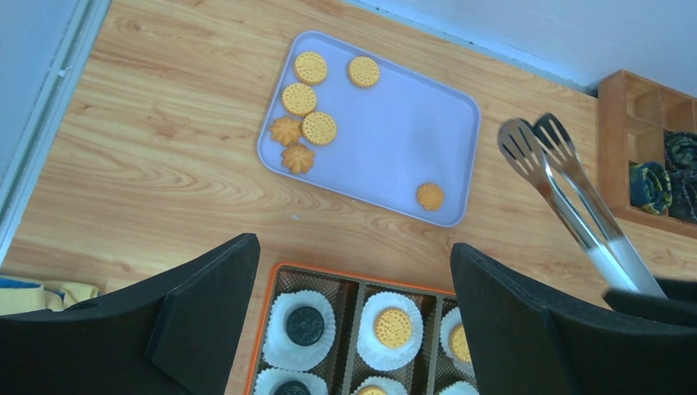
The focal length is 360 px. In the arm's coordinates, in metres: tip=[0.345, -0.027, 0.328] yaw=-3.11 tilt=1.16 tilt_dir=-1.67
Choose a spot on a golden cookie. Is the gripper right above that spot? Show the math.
Golden cookie: at (298, 98)
Where the gripper would land: (286, 279)
Offset right in the image ≈ 0.000 m
Offset up in the image ≈ 0.240 m
Image right, in the arm's axes = (cos(yaw), sin(yaw)) = (cos(-3.11), sin(-3.11)) = (-1.000, -0.032)
Image up, in the arm's axes = (-sin(yaw), cos(yaw)) = (0.032, -1.000)
Move = offset right × image right + offset up × image up = 0.000 × (-1.000, -0.032) + 0.240 × (0.032, -1.000) = (0.008, -0.240) m
Target = tip + move = (0.345, -0.027) + (0.008, -0.240) = (0.353, -0.267) m
Length of the move = √(0.008² + (-0.240)²) = 0.240 m
Lined up (within 0.02 m)? 0.240 ≥ 0.02, so no
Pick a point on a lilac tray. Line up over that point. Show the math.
Lilac tray: at (403, 146)
Where the gripper would land: (286, 279)
Offset right in the image ≈ 0.156 m
Offset up in the image ≈ 0.196 m
Image right, in the arm's axes = (cos(yaw), sin(yaw)) = (cos(-3.11), sin(-3.11)) = (-1.000, -0.032)
Image up, in the arm's axes = (-sin(yaw), cos(yaw)) = (0.032, -1.000)
Move = offset right × image right + offset up × image up = 0.156 × (-1.000, -0.032) + 0.196 × (0.032, -1.000) = (-0.150, -0.201) m
Target = tip + move = (0.345, -0.027) + (-0.150, -0.201) = (0.195, -0.228) m
Length of the move = √((-0.150)² + (-0.201)²) = 0.251 m
Lined up before moving (within 0.02 m)? 0.251 ≥ 0.02, so no
